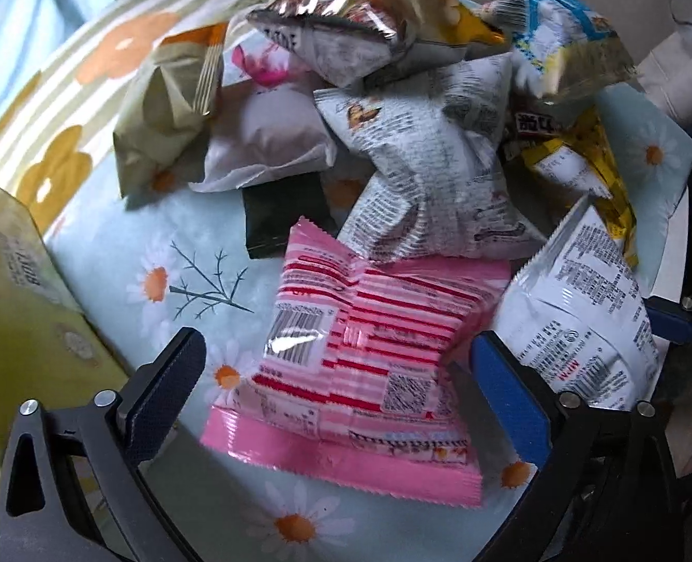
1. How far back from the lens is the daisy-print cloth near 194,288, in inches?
7 in
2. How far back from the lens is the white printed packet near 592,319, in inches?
4 in
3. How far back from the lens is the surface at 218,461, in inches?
6 in
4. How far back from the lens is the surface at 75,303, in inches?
6 in
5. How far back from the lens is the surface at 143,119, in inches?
6 in
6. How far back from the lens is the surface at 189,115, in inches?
5 in
